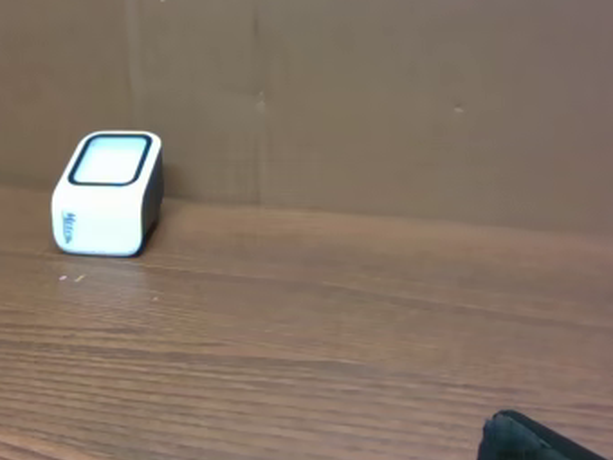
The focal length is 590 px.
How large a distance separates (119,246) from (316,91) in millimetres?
250

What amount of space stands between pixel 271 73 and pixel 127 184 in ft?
0.620

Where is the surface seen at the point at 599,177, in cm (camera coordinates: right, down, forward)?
(26.3, -4.8, 58.8)

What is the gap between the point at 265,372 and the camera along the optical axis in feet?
1.308

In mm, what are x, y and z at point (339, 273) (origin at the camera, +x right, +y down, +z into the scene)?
(27, 38, 524)

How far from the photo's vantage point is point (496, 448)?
3.83 inches

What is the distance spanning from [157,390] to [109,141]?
0.988ft

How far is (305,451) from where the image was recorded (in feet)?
1.111

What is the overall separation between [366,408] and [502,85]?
339 mm

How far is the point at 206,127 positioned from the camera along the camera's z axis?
2.089 feet

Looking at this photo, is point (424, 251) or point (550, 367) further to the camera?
point (424, 251)

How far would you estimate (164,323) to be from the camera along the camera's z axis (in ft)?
1.452

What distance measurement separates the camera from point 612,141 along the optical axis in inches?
22.53

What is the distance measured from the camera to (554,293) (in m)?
0.510

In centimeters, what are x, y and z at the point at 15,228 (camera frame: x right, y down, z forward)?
(-31.4, -0.2, 58.9)

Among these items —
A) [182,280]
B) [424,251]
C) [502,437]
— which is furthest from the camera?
[424,251]

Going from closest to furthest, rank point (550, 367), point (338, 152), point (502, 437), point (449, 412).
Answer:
1. point (502, 437)
2. point (449, 412)
3. point (550, 367)
4. point (338, 152)

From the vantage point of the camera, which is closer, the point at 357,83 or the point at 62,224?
the point at 62,224

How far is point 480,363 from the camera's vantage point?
42.1 centimetres

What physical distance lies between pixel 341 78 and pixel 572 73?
0.652 ft

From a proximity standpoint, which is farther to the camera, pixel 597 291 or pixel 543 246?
pixel 543 246

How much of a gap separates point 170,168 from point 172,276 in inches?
7.82

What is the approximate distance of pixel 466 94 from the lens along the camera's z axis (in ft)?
1.892
